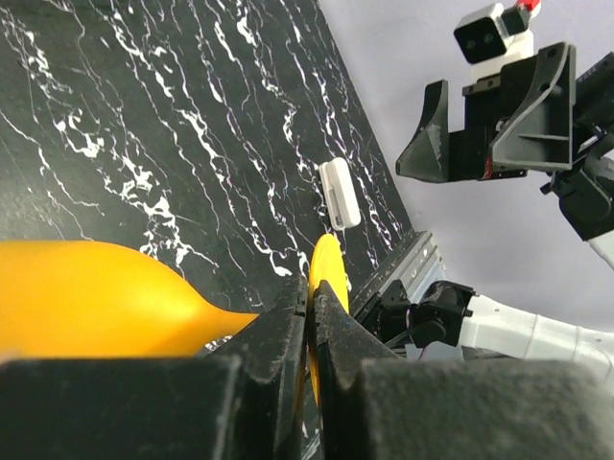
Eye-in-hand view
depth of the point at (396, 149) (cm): 81.6
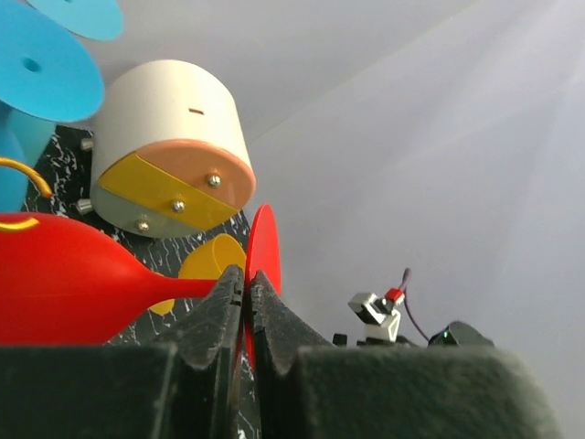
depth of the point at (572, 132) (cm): 81.3
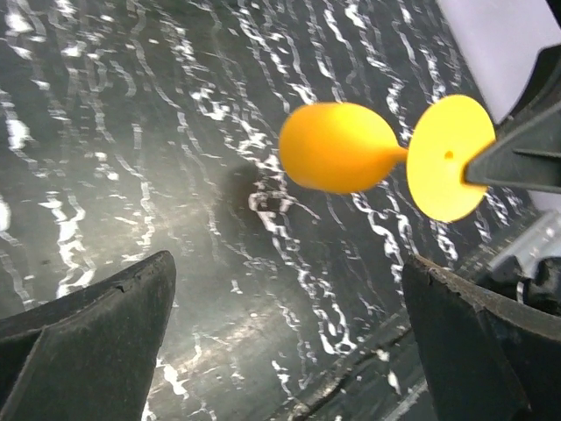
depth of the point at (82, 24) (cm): 38.9
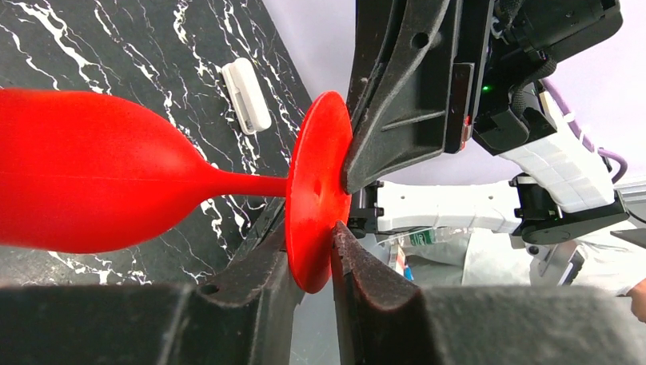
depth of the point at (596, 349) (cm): 3.0
